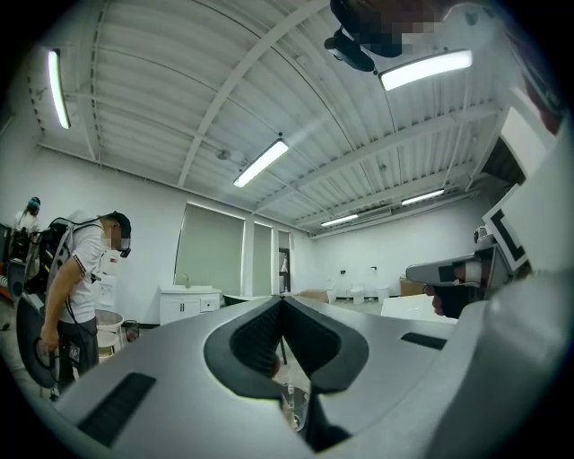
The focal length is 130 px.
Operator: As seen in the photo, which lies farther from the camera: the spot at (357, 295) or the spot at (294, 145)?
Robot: the spot at (357, 295)
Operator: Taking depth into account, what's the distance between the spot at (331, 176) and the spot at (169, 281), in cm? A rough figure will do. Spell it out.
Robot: three hundred sixty-one centimetres
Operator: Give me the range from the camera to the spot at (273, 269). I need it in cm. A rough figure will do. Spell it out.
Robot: three hundred eighty-six centimetres
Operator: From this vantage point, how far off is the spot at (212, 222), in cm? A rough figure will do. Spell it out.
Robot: two hundred eighty-four centimetres
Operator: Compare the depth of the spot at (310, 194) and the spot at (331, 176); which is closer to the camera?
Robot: the spot at (331, 176)
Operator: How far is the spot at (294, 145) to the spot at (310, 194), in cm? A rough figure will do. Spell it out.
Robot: one hundred forty-one centimetres
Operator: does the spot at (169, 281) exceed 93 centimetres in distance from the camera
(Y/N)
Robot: Y
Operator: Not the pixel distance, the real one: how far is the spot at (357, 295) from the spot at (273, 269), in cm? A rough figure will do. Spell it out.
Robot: two hundred sixty-four centimetres
